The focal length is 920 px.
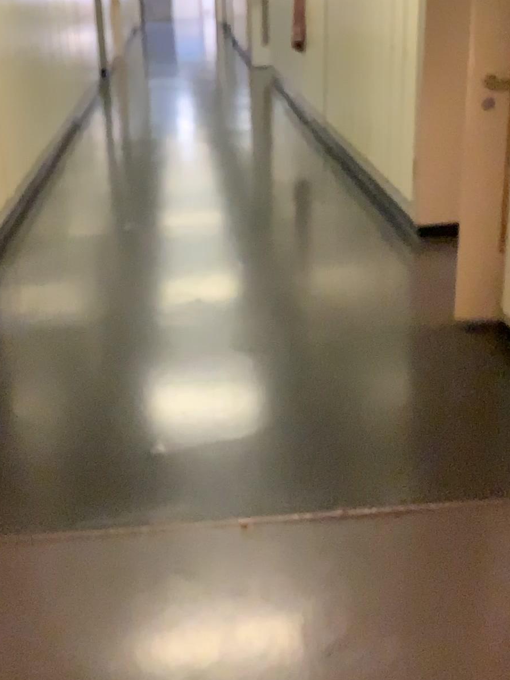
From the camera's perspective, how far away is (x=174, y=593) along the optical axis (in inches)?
92.4

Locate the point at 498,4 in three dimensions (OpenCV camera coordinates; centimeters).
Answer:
(94, -130, 354)

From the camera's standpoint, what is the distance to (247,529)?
2.60m

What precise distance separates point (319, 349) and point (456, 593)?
157 centimetres

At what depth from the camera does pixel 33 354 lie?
376 centimetres

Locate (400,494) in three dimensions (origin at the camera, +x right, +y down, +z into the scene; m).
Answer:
(0.43, 0.45, 2.74)

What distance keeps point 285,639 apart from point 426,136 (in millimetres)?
3362

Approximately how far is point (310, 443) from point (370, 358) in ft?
2.40

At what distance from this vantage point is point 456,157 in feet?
15.6

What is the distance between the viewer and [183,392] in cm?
341

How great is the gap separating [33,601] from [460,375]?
1.86 metres

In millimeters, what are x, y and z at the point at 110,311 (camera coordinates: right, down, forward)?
(-662, -131, 4200)

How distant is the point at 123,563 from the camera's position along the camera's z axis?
97.1 inches

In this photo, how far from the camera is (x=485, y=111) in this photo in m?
3.75

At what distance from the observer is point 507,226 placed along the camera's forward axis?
11.9ft

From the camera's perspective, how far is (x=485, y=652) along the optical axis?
2.12 meters
